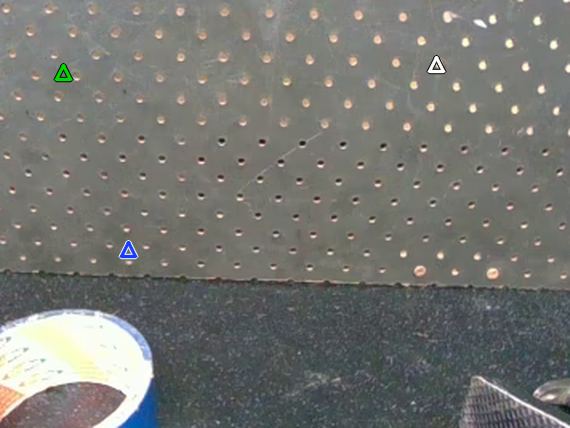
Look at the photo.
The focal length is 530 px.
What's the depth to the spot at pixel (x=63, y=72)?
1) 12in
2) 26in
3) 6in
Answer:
1)
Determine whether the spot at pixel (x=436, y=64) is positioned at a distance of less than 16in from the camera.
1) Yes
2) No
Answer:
1)
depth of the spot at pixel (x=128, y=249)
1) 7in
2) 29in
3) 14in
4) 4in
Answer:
3)
